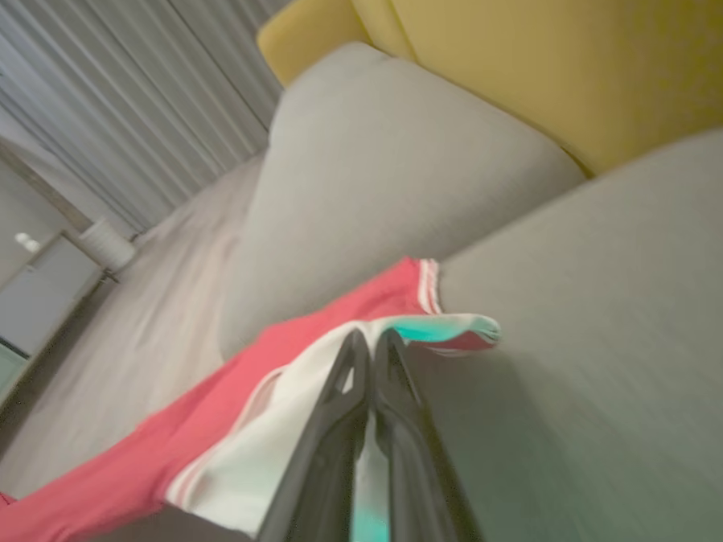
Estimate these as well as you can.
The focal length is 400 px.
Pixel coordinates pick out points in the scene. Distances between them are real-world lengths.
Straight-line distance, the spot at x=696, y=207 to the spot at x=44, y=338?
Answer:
Just about 2.799m.
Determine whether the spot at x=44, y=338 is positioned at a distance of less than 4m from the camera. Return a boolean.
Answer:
True
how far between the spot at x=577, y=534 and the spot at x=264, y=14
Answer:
I'd say 3.674m.
